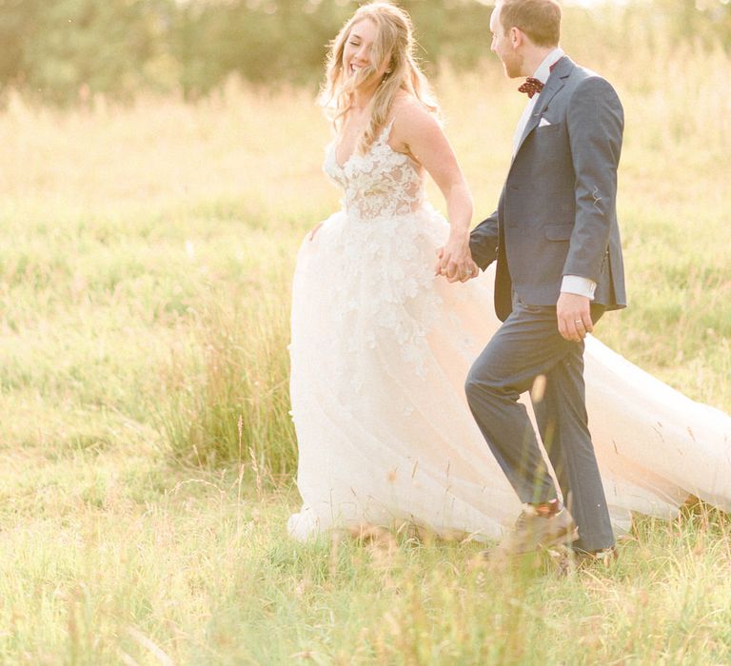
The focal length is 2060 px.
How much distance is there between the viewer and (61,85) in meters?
50.6

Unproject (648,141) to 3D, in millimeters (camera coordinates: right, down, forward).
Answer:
(3131, -2121, 22781)

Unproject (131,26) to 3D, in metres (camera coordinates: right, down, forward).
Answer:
(-6.00, -7.88, 52.91)

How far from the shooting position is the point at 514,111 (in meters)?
25.8

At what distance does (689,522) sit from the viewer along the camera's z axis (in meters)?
8.32

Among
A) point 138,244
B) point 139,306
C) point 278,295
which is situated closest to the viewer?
point 278,295

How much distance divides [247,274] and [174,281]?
0.87 metres

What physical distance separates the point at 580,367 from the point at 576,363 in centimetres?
5

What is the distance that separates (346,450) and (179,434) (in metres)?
2.37

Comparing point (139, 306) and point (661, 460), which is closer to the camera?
point (661, 460)

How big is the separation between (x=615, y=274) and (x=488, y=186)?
14.2 metres

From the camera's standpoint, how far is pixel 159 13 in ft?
180

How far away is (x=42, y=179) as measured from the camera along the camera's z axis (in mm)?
23312

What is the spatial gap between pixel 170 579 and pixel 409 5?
47.7m

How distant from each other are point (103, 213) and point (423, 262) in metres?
11.2

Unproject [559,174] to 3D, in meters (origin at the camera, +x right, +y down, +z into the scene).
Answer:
(0.68, -0.56, 7.28)

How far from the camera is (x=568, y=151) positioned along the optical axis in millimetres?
7219

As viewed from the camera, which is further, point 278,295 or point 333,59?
point 278,295

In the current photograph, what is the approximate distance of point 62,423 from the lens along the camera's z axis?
1201cm

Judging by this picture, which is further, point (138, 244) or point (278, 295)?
point (138, 244)

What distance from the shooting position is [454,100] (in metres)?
28.1

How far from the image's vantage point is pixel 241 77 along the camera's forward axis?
2116 inches

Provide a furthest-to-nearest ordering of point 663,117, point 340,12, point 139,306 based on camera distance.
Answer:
point 340,12, point 663,117, point 139,306
